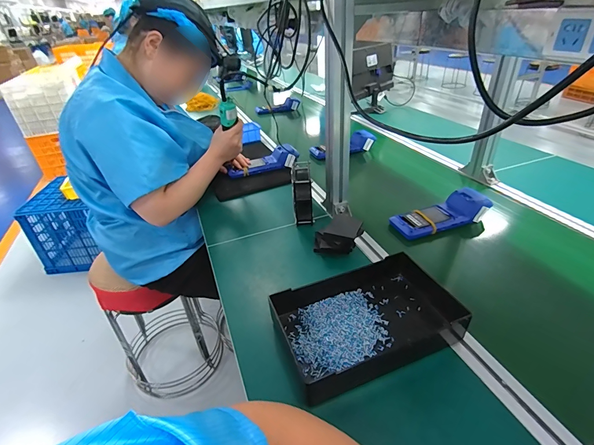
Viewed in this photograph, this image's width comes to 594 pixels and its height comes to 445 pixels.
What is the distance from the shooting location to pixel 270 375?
0.461m

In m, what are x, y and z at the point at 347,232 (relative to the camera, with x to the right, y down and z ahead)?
(0.100, 0.019, 0.650)

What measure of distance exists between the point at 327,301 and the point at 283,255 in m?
0.172

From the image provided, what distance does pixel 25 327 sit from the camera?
5.931 feet

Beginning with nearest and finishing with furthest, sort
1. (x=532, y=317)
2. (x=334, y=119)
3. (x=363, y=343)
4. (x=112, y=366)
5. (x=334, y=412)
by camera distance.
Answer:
(x=334, y=412), (x=363, y=343), (x=334, y=119), (x=532, y=317), (x=112, y=366)

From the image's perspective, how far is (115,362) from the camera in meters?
1.729

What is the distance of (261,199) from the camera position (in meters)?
0.916

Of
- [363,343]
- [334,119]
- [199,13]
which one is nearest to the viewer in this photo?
[363,343]

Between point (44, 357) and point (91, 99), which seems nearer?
point (91, 99)

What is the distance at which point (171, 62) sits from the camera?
0.833 meters

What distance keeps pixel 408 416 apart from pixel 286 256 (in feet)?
1.201

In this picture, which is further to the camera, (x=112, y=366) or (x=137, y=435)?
(x=112, y=366)

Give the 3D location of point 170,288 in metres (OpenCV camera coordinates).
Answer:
(-0.373, 0.196, 0.970)

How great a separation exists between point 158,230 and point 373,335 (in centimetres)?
61.7

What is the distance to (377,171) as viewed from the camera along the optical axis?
70.21 inches

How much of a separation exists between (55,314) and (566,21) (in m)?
2.367

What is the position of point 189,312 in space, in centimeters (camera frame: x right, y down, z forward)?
(-36.3, 30.3, 110.7)

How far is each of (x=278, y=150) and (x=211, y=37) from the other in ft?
1.145

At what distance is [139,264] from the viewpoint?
88.7 cm

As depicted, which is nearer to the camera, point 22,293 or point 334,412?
point 334,412

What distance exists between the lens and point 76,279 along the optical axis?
1882mm

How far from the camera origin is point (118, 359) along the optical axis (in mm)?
1725

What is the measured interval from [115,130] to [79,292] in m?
1.588
